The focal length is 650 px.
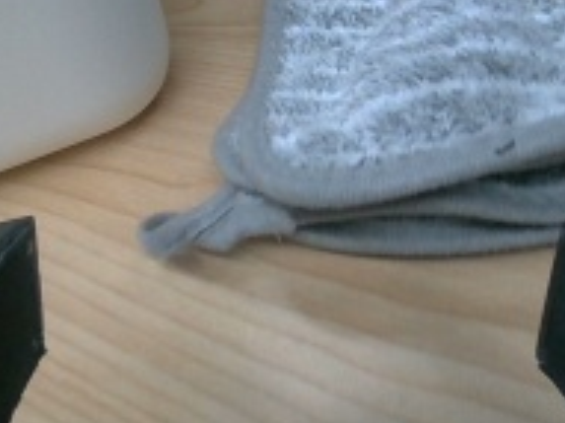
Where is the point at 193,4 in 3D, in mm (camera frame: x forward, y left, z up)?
(275, 39, 89)

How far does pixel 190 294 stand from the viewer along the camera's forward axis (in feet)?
0.60

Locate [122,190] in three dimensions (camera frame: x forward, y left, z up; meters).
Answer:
(0.212, 0.054, 0.007)

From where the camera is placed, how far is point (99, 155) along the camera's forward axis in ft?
0.74

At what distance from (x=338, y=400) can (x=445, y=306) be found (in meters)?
0.04

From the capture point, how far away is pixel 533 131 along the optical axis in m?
0.15

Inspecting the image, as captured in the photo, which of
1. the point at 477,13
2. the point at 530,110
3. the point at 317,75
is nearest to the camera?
the point at 530,110

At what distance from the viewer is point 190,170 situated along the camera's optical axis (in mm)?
214

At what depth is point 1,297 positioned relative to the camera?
0.08 metres

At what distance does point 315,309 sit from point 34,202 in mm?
106

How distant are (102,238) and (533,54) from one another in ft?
0.44

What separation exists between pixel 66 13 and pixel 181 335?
0.10 m

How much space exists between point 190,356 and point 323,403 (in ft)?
0.12

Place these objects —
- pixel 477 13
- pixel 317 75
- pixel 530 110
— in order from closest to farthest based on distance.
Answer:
1. pixel 530 110
2. pixel 477 13
3. pixel 317 75

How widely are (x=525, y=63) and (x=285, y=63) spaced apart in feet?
0.25

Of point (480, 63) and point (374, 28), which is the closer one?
point (480, 63)

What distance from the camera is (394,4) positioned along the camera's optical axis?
206 millimetres

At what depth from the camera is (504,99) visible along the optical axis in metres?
0.15

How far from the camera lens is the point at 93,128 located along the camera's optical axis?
0.709 feet

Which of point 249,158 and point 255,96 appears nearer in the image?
point 249,158

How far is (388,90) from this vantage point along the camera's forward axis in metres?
0.16

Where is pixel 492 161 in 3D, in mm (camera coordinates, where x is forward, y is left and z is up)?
(147, -46, 11)

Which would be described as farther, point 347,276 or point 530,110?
point 347,276
